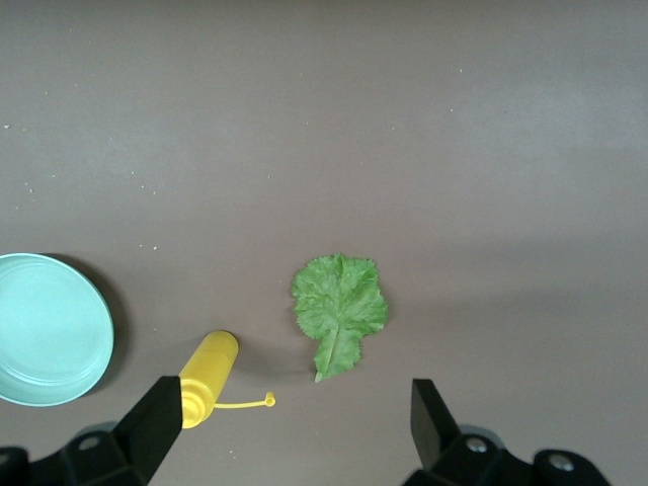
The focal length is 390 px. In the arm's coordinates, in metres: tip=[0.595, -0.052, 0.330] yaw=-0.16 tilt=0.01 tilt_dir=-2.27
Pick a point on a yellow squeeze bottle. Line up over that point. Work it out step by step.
Yellow squeeze bottle: at (206, 372)
Going straight down, the gripper lands at: (316, 259)
Gap right in the picture ≈ -0.115 m
Gap up in the picture ≈ -0.100 m
Picture right, in the arm's axes = (cos(yaw), sin(yaw)) = (cos(-0.16), sin(-0.16)) = (0.987, -0.159)
Picture up, in the arm's axes = (-sin(yaw), cos(yaw)) = (0.159, 0.987)
Move = gap right × picture right + gap up × picture up = -0.115 × (0.987, -0.159) + (-0.100) × (0.159, 0.987) = (-0.129, -0.080) m
New position = tip + move = (0.595, -0.052) + (-0.129, -0.080) = (0.466, -0.132) m
Distance to move = √((-0.129)² + (-0.080)²) = 0.152 m
Lined up to begin with (within 0.02 m)? 0.152 ≥ 0.02, so no
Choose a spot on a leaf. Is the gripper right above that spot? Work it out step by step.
Leaf: at (340, 306)
Going straight down, the gripper lands at: (316, 259)
Gap right in the picture ≈ 0.029 m
Gap up in the picture ≈ -0.059 m
Picture right, in the arm's axes = (cos(yaw), sin(yaw)) = (cos(-0.16), sin(-0.16)) = (0.987, -0.159)
Picture up, in the arm's axes = (-sin(yaw), cos(yaw)) = (0.159, 0.987)
Move = gap right × picture right + gap up × picture up = 0.029 × (0.987, -0.159) + (-0.059) × (0.159, 0.987) = (0.019, -0.063) m
New position = tip + move = (0.595, -0.052) + (0.019, -0.063) = (0.614, -0.115) m
Distance to move = √(0.019² + (-0.063)²) = 0.066 m
Lined up (within 0.02 m)? 0.066 ≥ 0.02, so no
